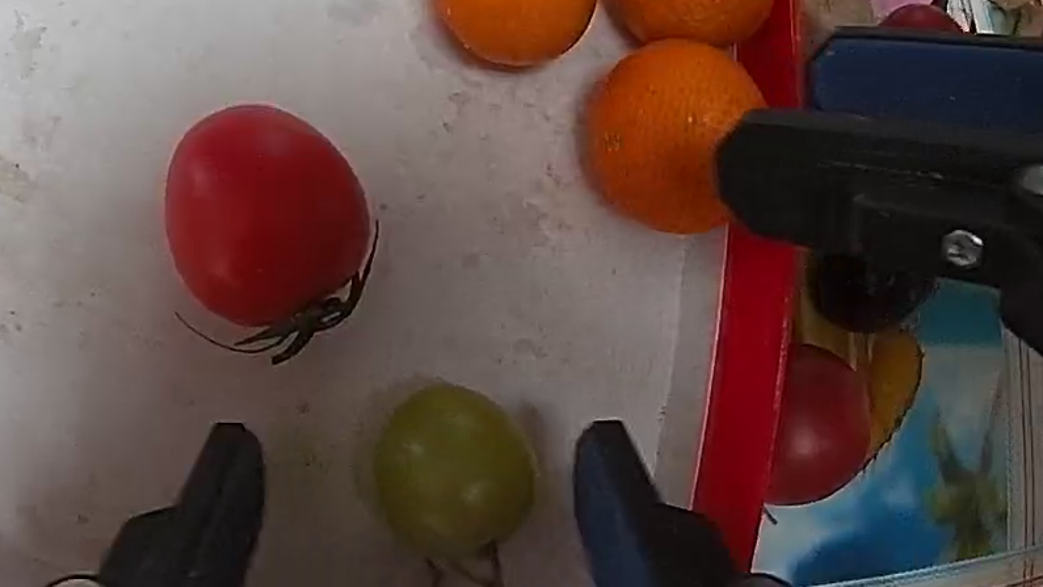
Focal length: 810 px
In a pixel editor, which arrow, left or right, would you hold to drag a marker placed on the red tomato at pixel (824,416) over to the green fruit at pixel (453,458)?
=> left
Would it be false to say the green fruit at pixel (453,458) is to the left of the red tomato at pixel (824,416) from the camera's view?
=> no
